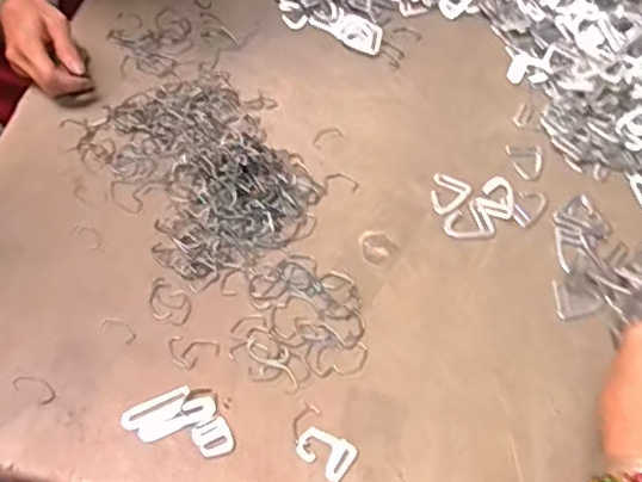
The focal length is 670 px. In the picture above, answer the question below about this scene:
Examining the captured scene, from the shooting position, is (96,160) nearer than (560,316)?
No

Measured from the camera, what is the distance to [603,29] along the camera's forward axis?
0.73 m

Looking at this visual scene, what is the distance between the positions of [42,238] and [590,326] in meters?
0.49

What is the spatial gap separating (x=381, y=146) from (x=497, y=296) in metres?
0.20

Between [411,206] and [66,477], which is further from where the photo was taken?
[411,206]

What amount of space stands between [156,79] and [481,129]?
347 mm

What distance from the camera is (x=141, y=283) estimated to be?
1.912 ft

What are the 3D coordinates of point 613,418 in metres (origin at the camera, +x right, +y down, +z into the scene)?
(0.193, 0.116, 0.441)

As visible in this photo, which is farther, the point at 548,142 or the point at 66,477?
the point at 548,142

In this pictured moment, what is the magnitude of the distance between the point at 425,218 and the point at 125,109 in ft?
1.07

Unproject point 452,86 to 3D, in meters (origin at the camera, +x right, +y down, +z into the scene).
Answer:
(0.142, -0.167, 0.723)

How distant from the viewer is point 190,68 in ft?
2.40

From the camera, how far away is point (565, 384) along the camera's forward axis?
0.55m

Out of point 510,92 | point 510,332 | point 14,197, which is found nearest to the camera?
point 510,332

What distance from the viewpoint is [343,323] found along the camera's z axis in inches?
22.38

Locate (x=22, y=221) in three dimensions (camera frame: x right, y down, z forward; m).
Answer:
(-0.274, -0.018, 0.615)

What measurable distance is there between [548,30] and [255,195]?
1.289ft

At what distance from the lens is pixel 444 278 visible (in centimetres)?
59.3

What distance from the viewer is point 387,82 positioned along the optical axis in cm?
72.9

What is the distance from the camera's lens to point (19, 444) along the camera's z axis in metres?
0.52

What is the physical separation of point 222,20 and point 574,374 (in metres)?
0.54

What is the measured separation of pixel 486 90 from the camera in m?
0.72

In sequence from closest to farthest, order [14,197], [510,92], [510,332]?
[510,332] < [14,197] < [510,92]
